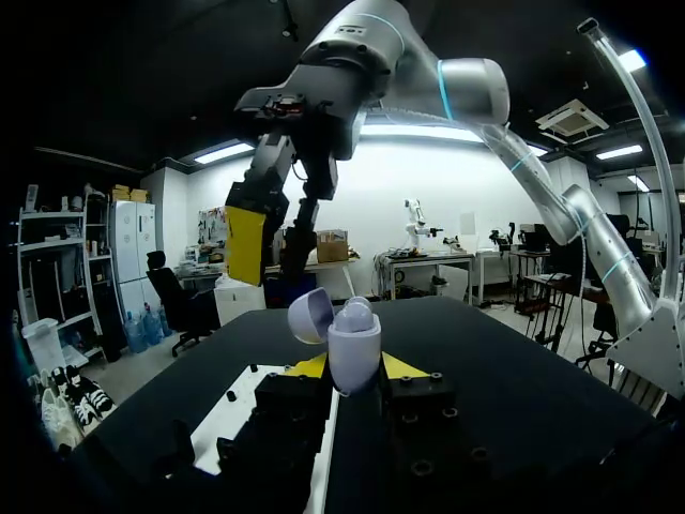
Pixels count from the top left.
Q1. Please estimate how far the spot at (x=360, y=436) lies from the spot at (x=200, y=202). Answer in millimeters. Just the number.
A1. 4095

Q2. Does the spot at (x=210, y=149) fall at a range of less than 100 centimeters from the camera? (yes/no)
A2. no

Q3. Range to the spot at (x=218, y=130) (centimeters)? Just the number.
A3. 242.4

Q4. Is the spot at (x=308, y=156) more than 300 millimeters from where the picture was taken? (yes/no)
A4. no

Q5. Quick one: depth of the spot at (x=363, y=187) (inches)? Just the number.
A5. 120.7

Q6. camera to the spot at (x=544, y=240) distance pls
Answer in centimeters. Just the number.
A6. 217.4

